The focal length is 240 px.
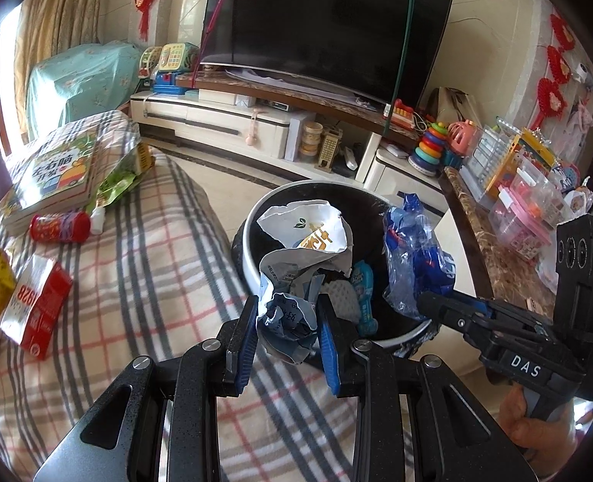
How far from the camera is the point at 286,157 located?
43.54 inches

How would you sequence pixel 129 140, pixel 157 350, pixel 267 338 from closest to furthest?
pixel 267 338
pixel 157 350
pixel 129 140

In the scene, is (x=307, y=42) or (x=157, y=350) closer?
(x=157, y=350)

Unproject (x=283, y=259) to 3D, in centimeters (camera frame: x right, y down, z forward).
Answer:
(-0.6, 0.8, 10.8)

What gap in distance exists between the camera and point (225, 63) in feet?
3.366

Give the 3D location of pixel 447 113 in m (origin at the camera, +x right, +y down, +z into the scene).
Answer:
(0.735, -0.609, 0.849)

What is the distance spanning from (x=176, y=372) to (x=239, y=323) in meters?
0.034

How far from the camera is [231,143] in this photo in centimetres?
111.5

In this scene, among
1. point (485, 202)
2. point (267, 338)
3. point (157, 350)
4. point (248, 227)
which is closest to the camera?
point (267, 338)

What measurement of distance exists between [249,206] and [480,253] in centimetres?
88.2

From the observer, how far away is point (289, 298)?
0.096 metres

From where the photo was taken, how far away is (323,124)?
1.112 metres

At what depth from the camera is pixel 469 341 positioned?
11.1cm

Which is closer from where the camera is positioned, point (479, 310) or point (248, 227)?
point (479, 310)

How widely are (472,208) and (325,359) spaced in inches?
24.28

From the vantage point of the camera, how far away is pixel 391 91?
2.841ft

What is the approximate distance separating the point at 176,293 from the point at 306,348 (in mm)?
121

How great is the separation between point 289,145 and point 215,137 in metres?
0.412

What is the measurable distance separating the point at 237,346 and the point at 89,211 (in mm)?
259

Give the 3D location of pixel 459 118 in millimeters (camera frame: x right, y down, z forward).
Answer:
(786, -581, 824)

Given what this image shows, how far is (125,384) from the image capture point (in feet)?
0.165

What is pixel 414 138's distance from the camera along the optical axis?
859mm

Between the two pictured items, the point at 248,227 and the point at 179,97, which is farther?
the point at 179,97
